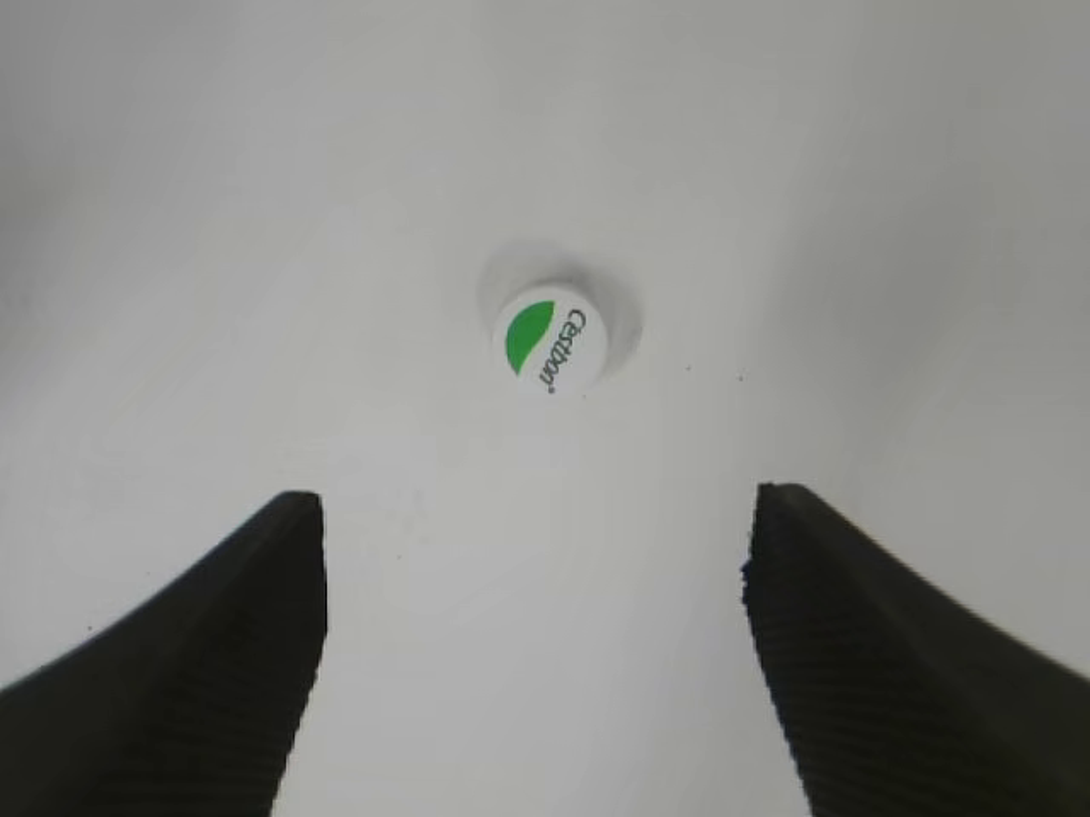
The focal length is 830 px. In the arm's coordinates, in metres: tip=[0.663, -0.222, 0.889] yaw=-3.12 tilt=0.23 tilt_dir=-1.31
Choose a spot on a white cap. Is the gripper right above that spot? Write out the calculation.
White cap: pixel (550, 339)
Spot straight below the gripper: (554, 404)
Offset right in the image ≈ -0.001 m
Offset up in the image ≈ 0.017 m
Image right, in the arm's axes = (cos(yaw), sin(yaw)) = (cos(-3.12), sin(-3.12)) = (-1.000, -0.022)
Image up, in the arm's axes = (-sin(yaw), cos(yaw)) = (0.022, -1.000)
Move = offset right × image right + offset up × image up = -0.001 × (-1.000, -0.022) + 0.017 × (0.022, -1.000) = (0.001, -0.017) m
Goal = tip + move = (0.663, -0.222) + (0.001, -0.017) = (0.664, -0.239) m
Distance to move = √(0.001² + (-0.017)²) = 0.017 m
Lined up (within 0.02 m)? 0.017 < 0.02, so yes
